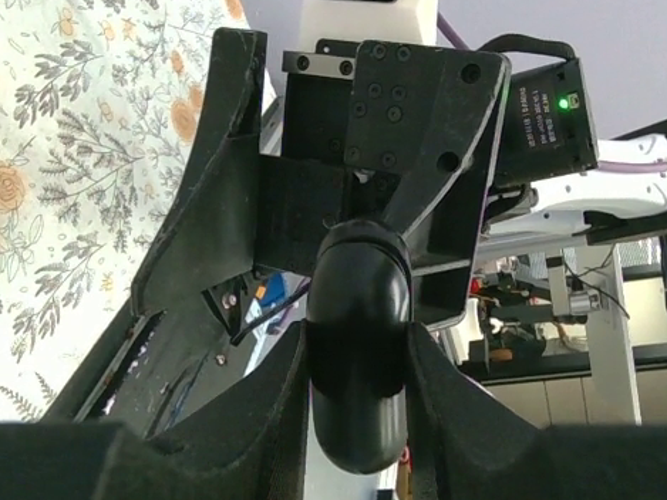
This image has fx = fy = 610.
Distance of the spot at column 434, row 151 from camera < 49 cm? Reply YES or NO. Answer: YES
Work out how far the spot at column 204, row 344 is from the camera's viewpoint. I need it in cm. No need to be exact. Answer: 53
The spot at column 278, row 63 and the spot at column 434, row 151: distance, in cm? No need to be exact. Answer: 65
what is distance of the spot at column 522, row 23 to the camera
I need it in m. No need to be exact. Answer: 0.74
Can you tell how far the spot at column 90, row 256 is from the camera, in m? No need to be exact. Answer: 0.42
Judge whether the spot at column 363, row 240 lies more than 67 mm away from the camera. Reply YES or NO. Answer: YES
